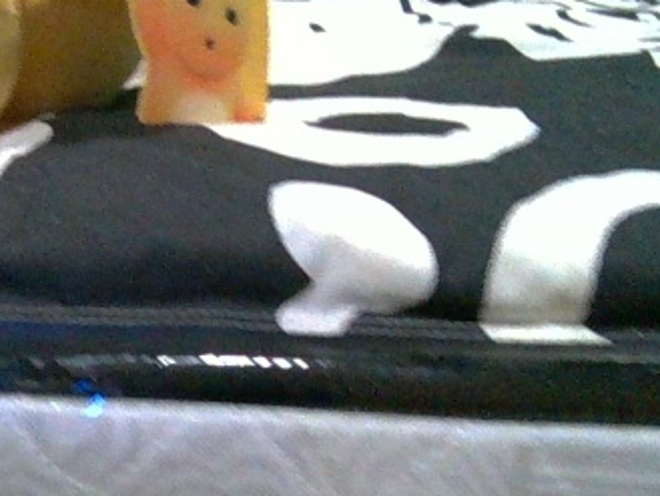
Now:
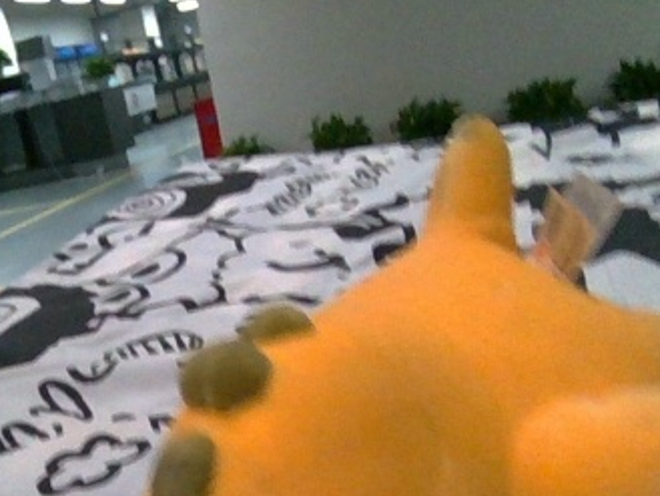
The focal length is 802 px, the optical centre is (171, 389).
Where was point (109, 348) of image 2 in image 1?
out of view
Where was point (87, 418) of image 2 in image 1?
out of view
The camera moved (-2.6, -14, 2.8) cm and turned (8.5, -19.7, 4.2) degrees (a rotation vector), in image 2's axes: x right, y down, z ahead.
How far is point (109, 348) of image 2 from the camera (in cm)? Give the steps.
Match in image 1: out of view, so can't triangulate
Depth ~ 64.0 cm
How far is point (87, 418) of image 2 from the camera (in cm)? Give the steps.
Match in image 1: out of view, so can't triangulate
Depth ~ 51.0 cm
